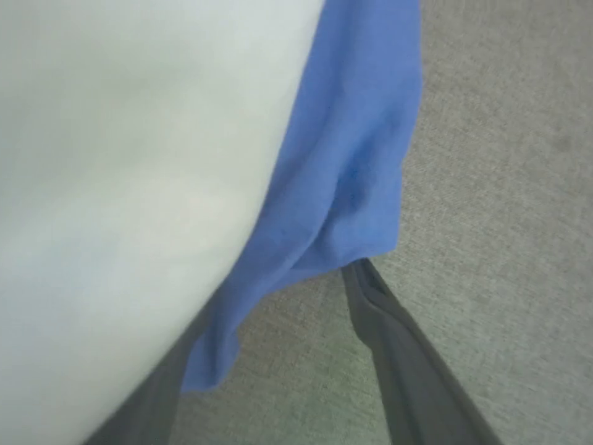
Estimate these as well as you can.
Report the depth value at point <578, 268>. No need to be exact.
About 12 cm
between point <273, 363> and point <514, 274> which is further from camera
Point <514, 274>
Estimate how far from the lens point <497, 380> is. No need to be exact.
About 11 cm
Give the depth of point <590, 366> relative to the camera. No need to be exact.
About 12 cm
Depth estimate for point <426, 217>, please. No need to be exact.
About 10 cm
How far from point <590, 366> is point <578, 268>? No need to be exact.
About 4 cm
